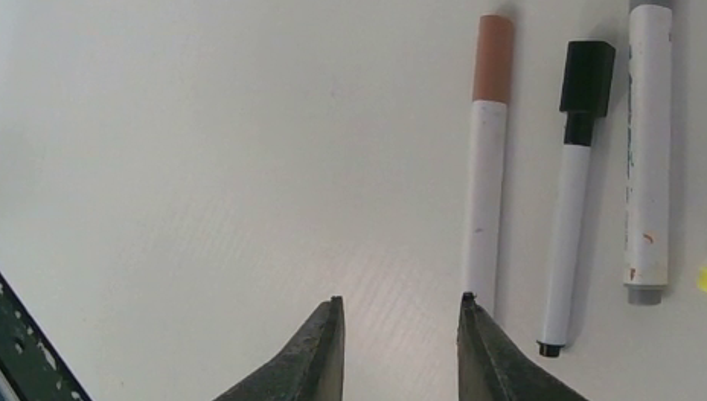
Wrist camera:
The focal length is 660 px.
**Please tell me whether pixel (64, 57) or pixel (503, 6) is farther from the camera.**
pixel (64, 57)

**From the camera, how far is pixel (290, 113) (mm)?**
302 mm

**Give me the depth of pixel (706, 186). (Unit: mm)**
192 mm

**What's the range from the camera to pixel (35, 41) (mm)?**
444 mm

